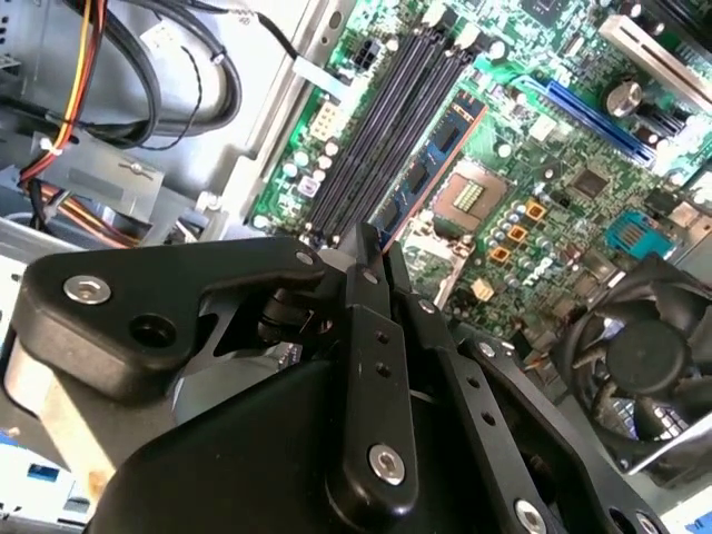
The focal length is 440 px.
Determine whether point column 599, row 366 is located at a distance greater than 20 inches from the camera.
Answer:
no
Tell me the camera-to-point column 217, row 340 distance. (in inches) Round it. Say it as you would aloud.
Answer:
four inches
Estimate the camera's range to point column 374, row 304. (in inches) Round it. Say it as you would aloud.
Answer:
four inches
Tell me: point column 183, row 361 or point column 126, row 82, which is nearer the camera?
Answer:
point column 183, row 361
